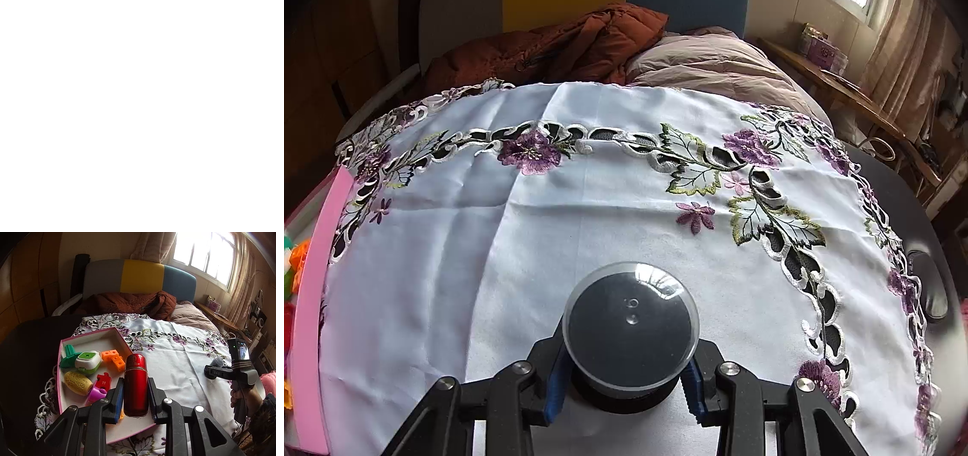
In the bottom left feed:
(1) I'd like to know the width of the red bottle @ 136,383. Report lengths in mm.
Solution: 25
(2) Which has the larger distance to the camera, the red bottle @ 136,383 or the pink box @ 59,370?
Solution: pink box
